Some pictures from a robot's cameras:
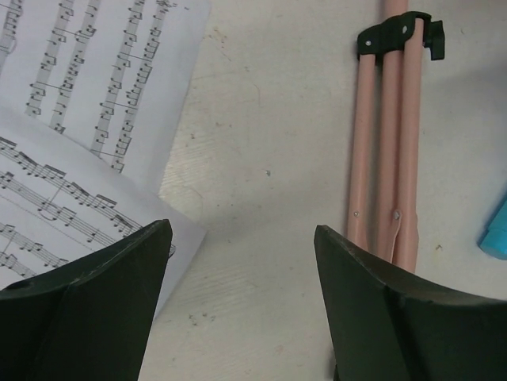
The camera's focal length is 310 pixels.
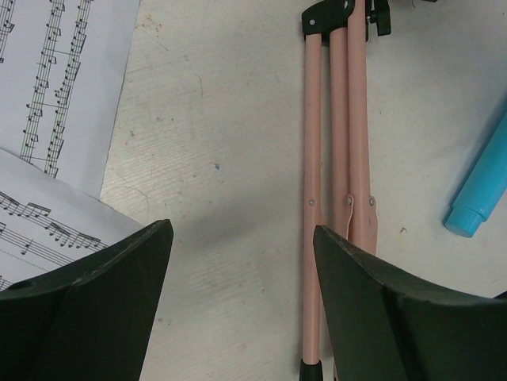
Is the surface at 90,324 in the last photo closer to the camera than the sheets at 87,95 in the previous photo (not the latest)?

Yes.

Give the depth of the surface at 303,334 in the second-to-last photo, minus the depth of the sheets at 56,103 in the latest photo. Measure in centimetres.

4.5 cm.

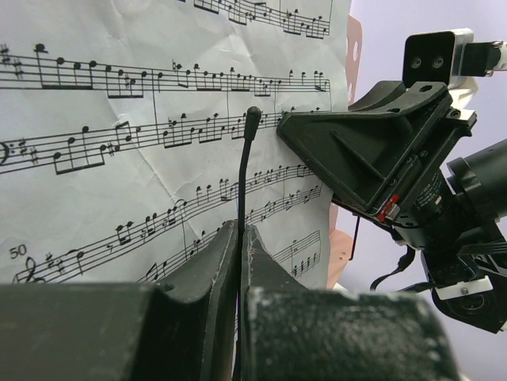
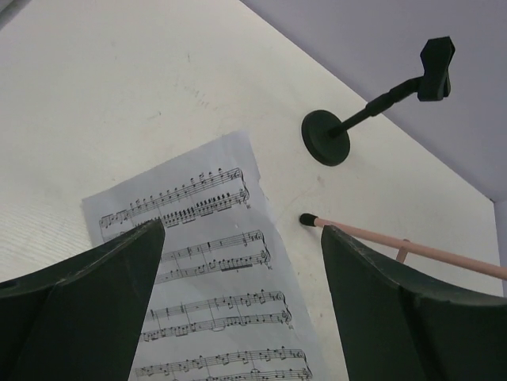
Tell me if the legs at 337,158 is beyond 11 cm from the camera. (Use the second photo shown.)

Yes.

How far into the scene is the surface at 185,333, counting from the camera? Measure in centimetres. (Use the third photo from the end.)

25.5 cm.

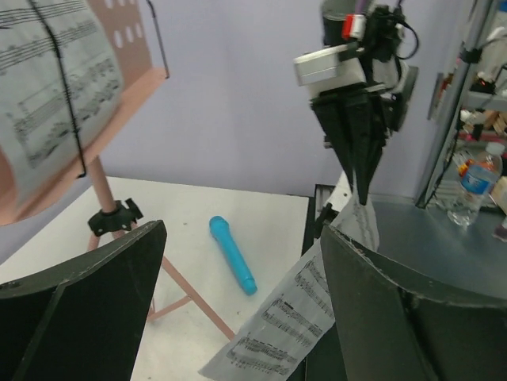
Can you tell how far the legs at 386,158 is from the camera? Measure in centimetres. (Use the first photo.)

26.8 cm.

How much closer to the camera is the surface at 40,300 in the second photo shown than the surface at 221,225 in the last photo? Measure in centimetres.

70.8 cm.

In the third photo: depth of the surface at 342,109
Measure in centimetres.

21.1 cm.

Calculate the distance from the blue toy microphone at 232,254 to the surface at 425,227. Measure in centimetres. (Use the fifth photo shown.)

50.9 cm.

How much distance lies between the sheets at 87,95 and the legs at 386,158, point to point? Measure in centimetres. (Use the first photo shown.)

25.3 cm.

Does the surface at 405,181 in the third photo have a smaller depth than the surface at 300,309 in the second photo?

Yes.

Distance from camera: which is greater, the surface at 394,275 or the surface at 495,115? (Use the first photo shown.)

The surface at 495,115.

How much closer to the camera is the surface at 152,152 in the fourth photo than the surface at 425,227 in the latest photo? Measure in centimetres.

40.7 cm.

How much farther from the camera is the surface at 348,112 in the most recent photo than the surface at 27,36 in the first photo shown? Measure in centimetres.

8.7 cm.

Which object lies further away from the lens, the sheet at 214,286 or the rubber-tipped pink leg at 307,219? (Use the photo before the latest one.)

The rubber-tipped pink leg.

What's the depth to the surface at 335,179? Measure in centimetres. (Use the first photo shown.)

28.8 cm.

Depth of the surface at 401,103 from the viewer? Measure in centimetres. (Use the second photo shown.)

30.2 cm.

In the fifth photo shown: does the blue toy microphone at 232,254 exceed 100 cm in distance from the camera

No.

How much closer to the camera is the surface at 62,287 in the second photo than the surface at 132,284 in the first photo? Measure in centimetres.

3.3 cm.

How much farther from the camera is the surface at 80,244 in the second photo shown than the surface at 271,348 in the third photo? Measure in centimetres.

20.8 cm.

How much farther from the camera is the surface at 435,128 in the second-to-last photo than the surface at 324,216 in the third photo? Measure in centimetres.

49.7 cm.

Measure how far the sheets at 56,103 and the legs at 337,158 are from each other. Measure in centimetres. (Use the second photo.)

22.4 cm.

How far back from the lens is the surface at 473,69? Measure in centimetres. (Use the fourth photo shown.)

59.0 cm.

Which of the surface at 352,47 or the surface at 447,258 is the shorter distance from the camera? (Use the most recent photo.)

The surface at 352,47.

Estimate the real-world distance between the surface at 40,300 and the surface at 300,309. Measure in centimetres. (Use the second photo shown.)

24.6 cm.

